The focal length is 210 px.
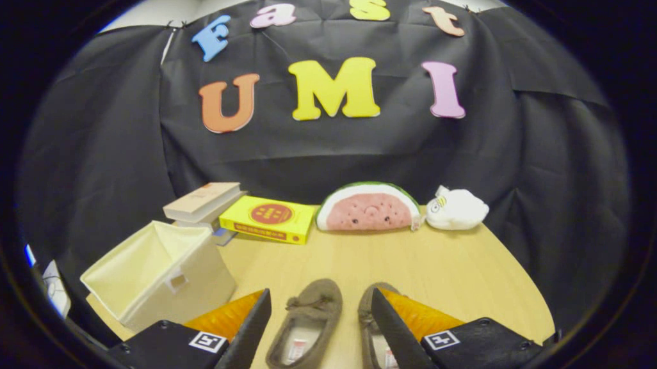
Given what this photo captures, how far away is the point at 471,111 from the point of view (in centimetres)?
70.2

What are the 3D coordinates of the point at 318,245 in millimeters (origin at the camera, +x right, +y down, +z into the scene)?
(-27, 189, 533)

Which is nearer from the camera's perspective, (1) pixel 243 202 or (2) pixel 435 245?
(2) pixel 435 245

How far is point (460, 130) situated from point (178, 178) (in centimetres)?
144.6

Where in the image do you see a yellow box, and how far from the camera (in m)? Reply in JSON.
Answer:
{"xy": [270, 219], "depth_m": 0.575}

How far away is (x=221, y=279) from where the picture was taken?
314 millimetres

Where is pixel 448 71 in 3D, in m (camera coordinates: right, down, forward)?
(0.528, -0.593, 0.658)

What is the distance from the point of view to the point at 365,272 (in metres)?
0.410

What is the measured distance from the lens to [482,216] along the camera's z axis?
484mm

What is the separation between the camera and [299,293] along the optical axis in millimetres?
348

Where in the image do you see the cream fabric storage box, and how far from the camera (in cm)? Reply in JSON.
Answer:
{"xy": [167, 277], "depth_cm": 19.3}

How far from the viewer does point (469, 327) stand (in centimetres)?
5.4

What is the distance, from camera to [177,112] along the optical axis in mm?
842

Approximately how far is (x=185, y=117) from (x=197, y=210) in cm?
71.4

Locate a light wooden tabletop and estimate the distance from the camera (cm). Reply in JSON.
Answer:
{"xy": [456, 272], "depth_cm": 36.2}

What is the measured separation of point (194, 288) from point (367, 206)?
469 mm

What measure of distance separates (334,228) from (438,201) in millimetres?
336

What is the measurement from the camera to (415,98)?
0.732 metres

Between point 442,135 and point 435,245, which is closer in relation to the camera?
point 435,245
